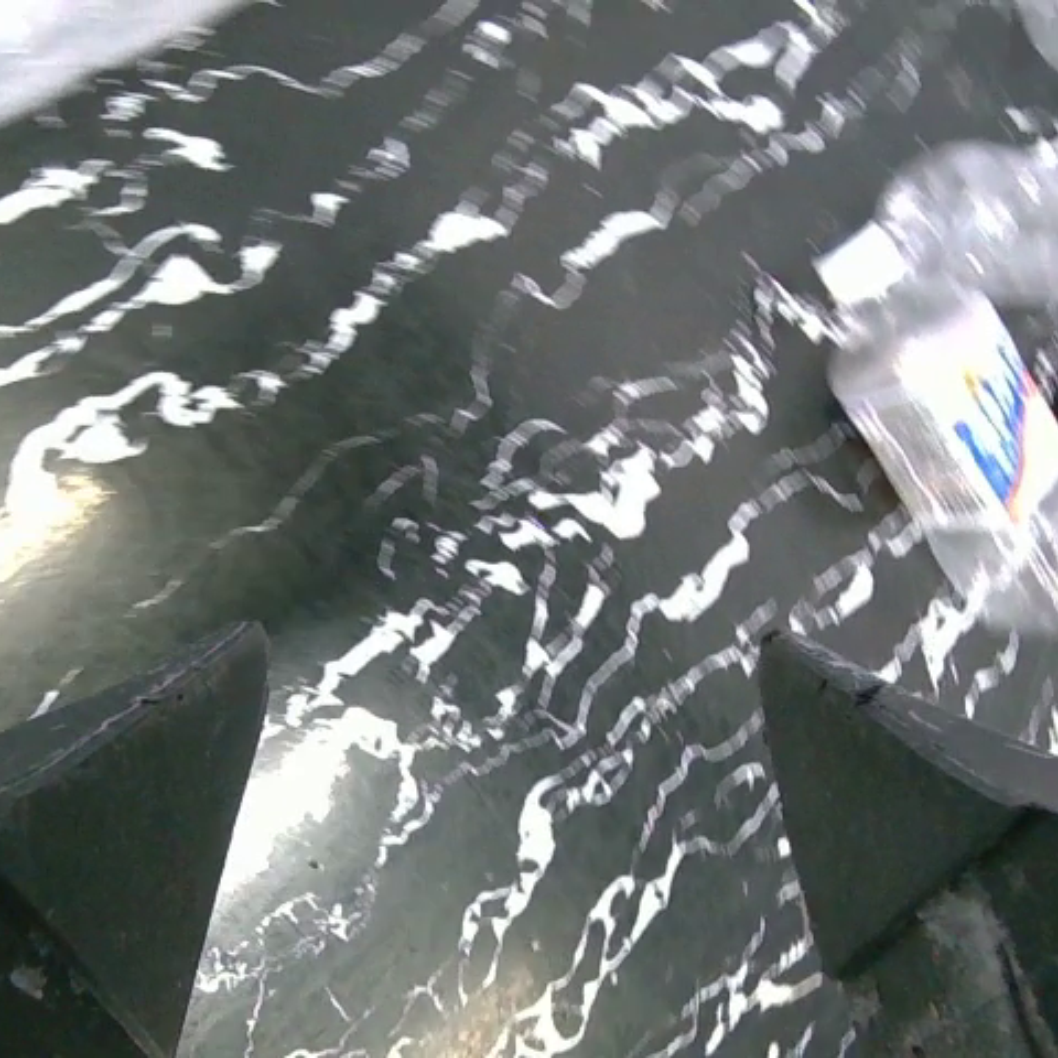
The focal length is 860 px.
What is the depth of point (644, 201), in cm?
36.9
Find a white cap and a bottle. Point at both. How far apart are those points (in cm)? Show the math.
White cap: at (865, 263), depth ≈ 35.5 cm
Bottle: at (929, 375), depth ≈ 34.7 cm
Gap in the image plane ≈ 5.3 cm
Depth gap = 35.5 − 34.7 = 0.8 cm
Total distance = √(gap in the image plane² + depth gap²) = √(5.3² + 0.8²) = 5.4 cm
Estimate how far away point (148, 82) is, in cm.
29.6
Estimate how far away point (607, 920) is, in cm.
34.9
